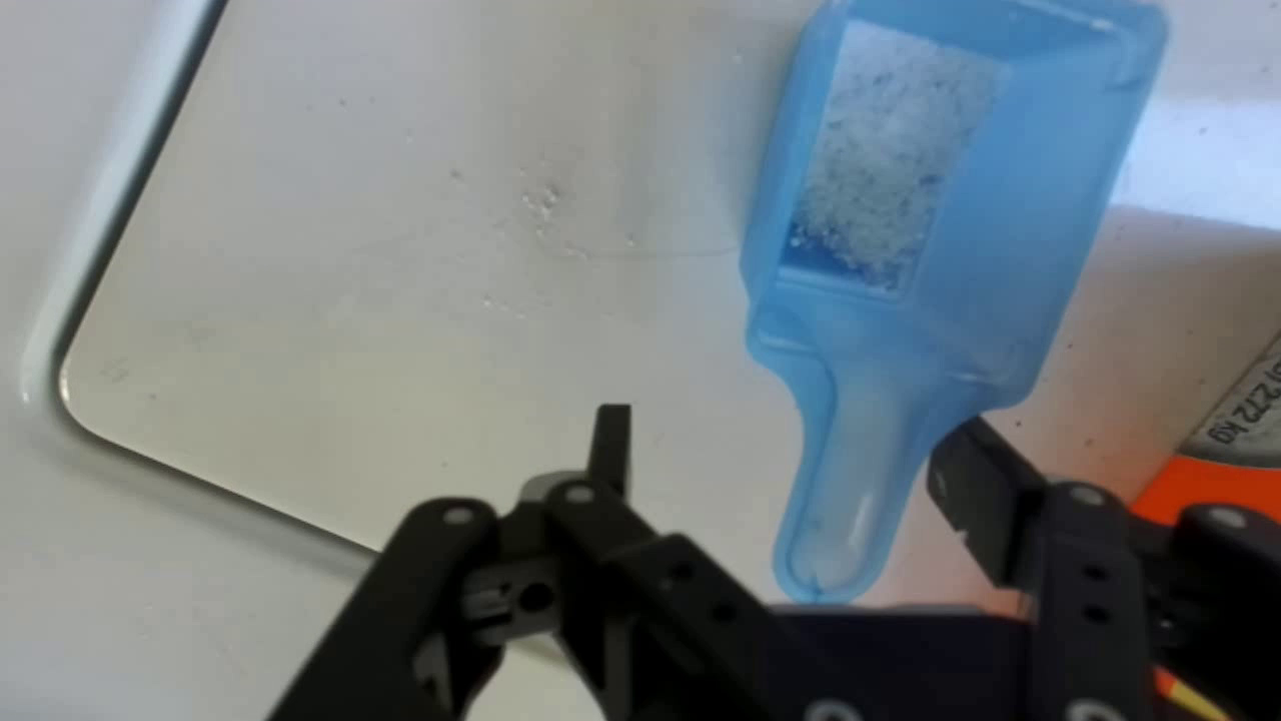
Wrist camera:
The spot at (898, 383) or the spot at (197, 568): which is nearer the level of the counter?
The spot at (197, 568).
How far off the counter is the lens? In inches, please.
About 6.8 in.
